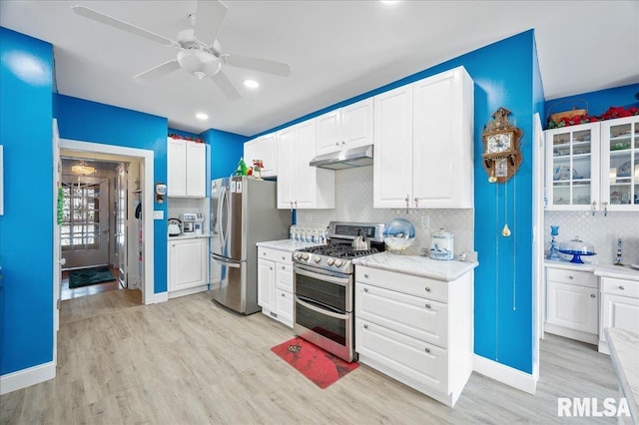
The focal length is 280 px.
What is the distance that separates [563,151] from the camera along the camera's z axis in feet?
10.3

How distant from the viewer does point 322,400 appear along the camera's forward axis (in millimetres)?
2045

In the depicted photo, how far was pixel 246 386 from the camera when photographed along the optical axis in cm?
221

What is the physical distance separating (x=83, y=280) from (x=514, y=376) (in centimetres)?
691

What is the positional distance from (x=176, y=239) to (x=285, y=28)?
11.4 ft

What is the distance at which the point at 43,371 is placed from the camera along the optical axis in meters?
2.27

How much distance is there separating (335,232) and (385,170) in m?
1.13

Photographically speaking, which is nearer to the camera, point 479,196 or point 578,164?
point 479,196

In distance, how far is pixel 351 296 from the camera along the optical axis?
250 cm

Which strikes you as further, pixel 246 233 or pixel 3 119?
pixel 246 233

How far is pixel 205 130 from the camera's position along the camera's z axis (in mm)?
4859

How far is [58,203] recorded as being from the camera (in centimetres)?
274

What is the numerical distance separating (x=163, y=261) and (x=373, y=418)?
3.60 meters

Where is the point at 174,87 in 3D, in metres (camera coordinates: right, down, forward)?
(-1.63, -1.41, 3.10)

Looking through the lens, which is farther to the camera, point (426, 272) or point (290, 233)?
point (290, 233)

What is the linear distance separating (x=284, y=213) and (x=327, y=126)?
152 cm

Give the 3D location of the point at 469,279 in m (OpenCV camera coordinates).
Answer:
(1.26, 0.57, 2.31)

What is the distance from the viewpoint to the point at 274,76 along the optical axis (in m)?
2.85

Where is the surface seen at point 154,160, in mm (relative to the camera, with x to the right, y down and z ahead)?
(-2436, -773, 4066)

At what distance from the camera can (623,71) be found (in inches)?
105

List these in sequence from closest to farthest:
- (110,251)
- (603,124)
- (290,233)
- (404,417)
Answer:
1. (404,417)
2. (603,124)
3. (290,233)
4. (110,251)

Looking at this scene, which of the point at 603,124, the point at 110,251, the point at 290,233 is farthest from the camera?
the point at 110,251

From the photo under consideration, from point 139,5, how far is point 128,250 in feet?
15.0
